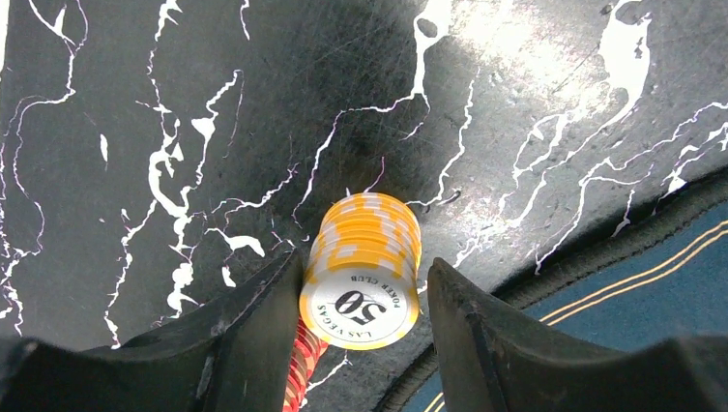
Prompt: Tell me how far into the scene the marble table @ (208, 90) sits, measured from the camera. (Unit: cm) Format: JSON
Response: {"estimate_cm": 14.0}

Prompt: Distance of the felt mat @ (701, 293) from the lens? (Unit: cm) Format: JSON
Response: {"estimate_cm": 16.7}

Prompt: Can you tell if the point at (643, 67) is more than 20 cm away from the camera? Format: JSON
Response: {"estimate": false}

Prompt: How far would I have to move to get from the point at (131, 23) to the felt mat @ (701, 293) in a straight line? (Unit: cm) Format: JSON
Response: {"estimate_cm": 23.3}

